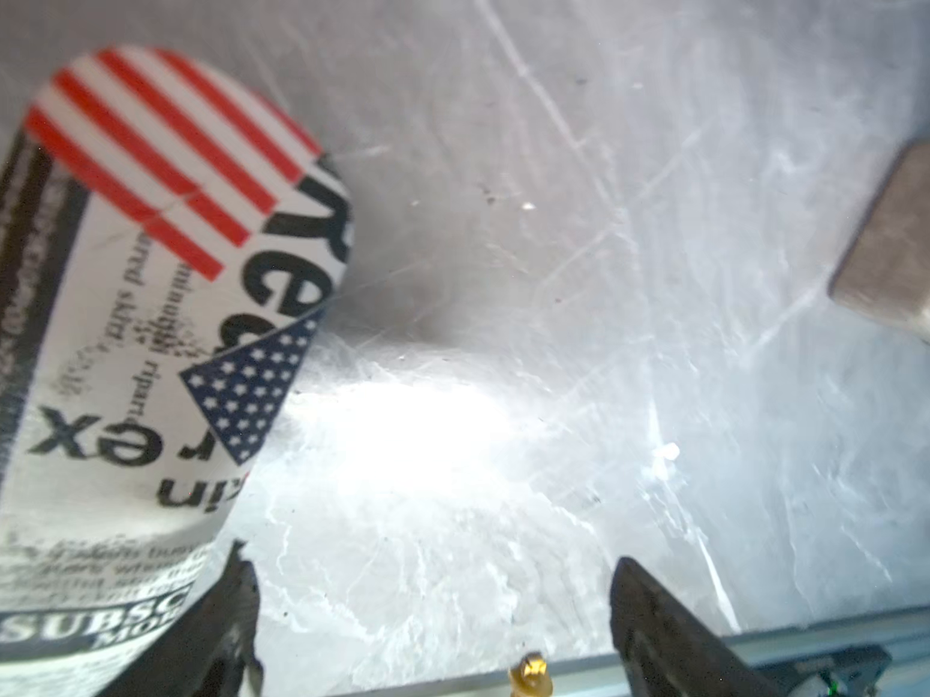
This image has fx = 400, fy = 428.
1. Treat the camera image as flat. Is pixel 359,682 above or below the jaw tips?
Below.
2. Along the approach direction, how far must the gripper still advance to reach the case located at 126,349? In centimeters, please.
Around 1.1 cm.
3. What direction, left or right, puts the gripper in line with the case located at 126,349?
Left.
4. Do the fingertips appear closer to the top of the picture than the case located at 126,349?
No.
